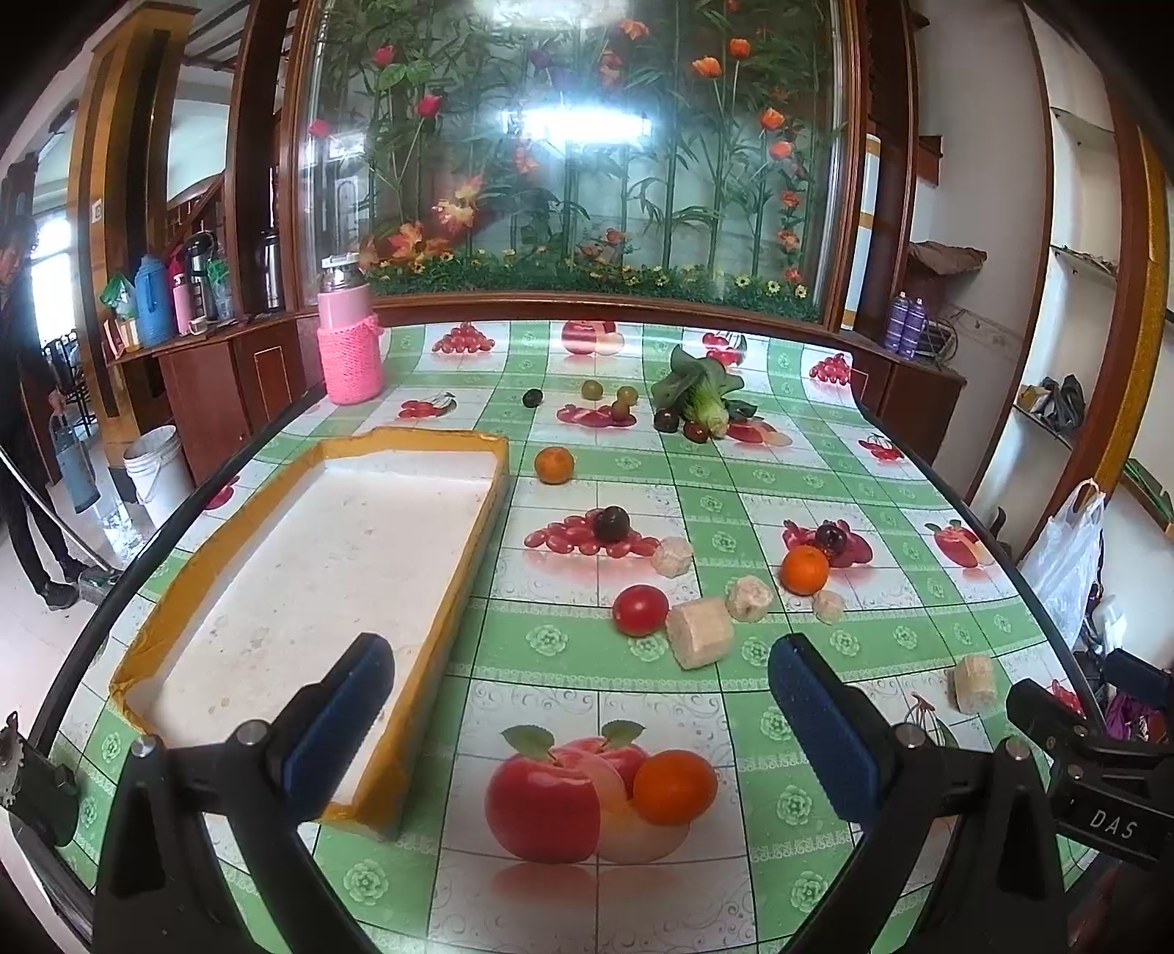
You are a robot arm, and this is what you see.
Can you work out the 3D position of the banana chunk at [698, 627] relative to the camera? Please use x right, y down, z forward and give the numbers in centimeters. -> [6.2, 6.4, 22.3]
